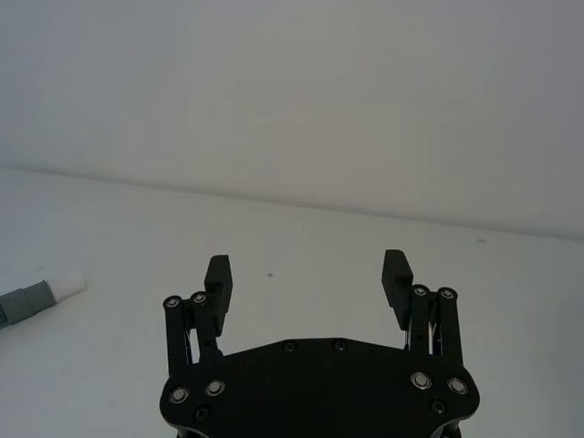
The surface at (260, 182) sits 19.6 inches from the camera.
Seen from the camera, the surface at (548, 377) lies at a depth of 9.5 inches.
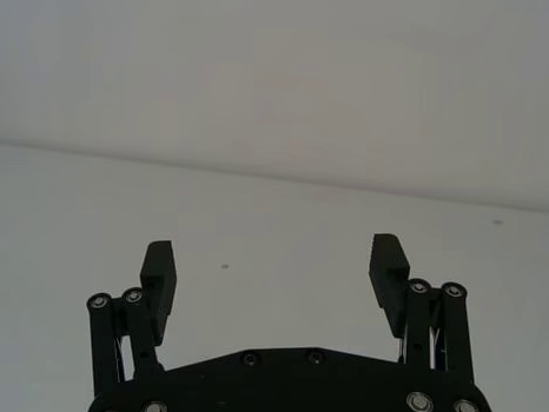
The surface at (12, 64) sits 20.2 inches from the camera.
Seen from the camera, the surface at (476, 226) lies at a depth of 15.9 inches.
